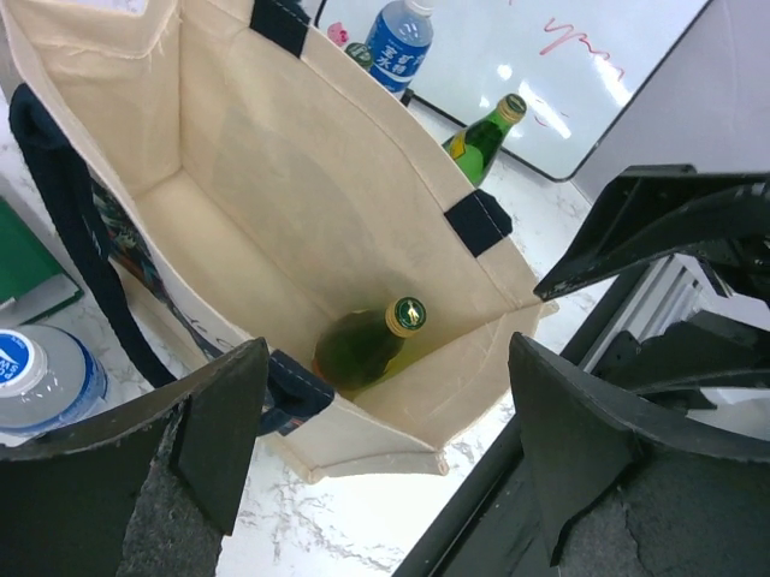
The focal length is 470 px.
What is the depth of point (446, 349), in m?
0.344
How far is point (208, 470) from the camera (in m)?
0.100
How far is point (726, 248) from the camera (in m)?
0.225
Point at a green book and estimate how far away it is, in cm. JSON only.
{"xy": [36, 287], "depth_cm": 35.7}
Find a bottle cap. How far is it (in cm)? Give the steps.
Position in the image: (22, 357)
Opposite edges: (23, 334), (23, 392)
Span in pixels = 392 - 334 = 58 px
Physical span ≈ 3.0 cm
Depth = focal length * physical span / span in pixels = 470 * 3.0 / 58 = 24.3 cm
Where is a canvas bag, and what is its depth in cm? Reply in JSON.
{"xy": [282, 201], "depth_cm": 43.7}
